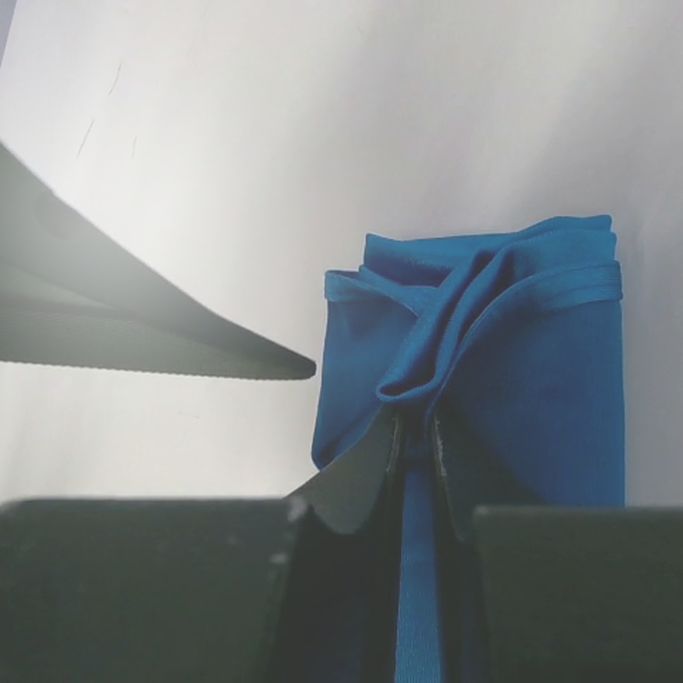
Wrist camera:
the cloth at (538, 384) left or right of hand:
right
